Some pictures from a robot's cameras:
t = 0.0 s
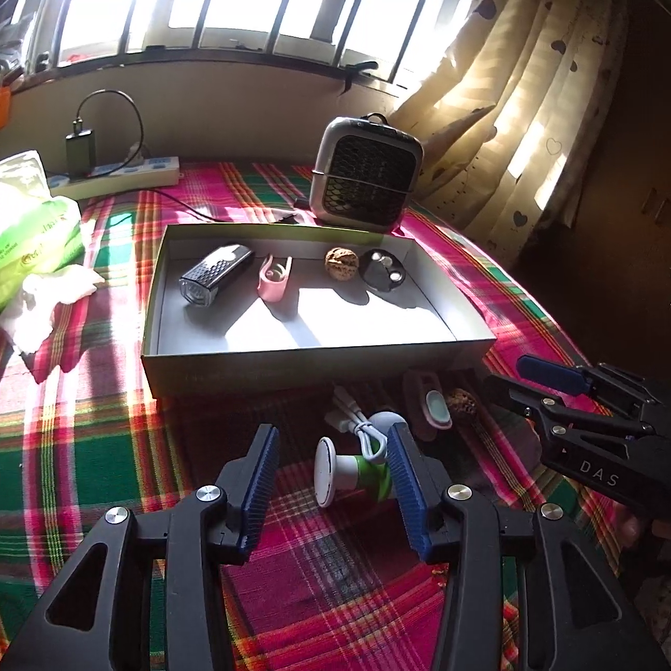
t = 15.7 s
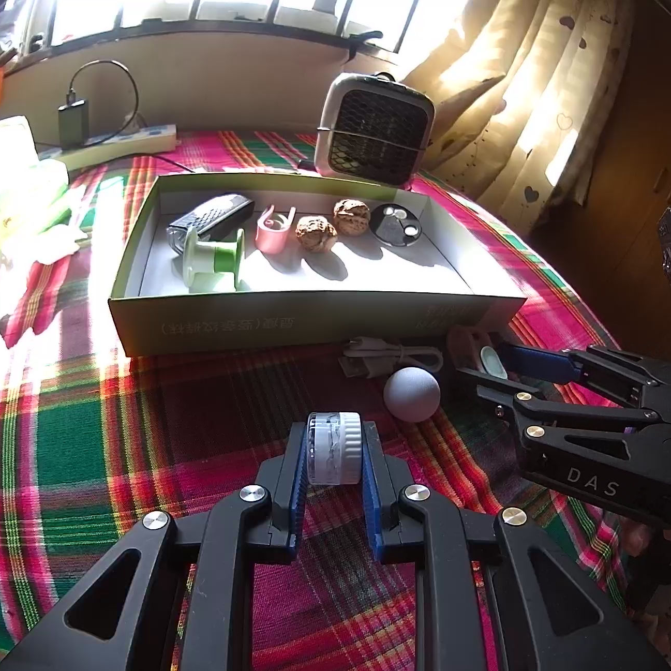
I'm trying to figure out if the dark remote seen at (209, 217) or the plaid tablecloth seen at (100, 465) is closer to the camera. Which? plaid tablecloth
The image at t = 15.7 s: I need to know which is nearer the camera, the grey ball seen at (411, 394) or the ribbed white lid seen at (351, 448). ribbed white lid
